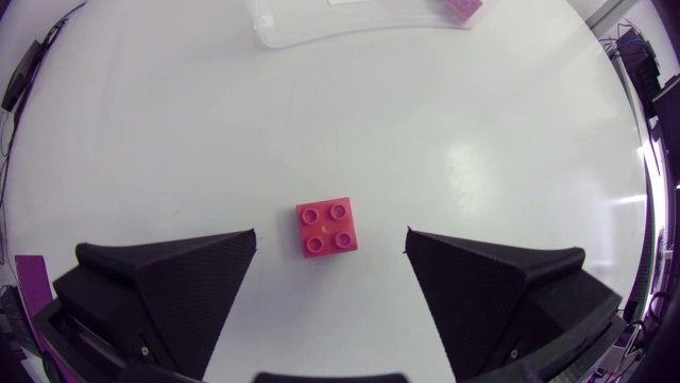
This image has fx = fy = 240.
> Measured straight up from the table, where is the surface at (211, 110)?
It's 0.000 metres up.
